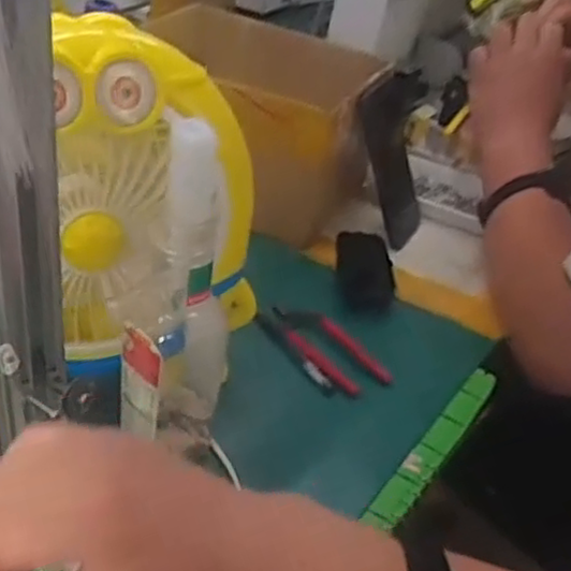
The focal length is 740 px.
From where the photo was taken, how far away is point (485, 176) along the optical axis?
0.923 meters

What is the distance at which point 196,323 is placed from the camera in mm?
524

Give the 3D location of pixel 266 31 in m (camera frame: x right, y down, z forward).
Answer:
(-0.028, -0.277, 0.914)

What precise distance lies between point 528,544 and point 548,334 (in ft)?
1.425

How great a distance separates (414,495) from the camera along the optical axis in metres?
0.547

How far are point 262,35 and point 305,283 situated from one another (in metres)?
0.307

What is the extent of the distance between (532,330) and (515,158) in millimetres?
213

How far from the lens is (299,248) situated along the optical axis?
81.1cm

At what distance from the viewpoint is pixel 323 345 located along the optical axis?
0.670 metres

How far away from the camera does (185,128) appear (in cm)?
42.9

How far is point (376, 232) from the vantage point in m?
0.842

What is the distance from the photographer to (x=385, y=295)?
2.490 feet

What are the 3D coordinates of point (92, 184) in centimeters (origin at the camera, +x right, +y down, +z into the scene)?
(-14.5, -7.3, 56.1)

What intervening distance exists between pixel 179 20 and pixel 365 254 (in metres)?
0.387

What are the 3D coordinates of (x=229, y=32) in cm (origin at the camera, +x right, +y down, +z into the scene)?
(-7.2, -28.4, 93.4)

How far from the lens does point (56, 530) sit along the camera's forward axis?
0.237 m
